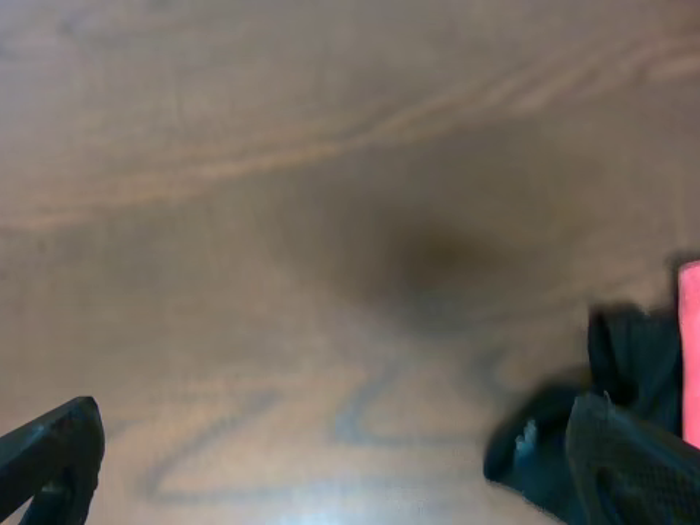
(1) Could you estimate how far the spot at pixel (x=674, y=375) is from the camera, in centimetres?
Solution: 29.4
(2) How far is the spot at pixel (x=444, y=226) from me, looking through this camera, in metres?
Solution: 0.359
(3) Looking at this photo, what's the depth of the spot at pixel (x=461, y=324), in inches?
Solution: 13.0
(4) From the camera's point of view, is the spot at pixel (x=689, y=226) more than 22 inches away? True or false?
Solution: false
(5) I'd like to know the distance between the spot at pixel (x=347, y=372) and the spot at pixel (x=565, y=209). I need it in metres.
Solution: 0.198
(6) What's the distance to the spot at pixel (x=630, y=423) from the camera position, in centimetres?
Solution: 8.0
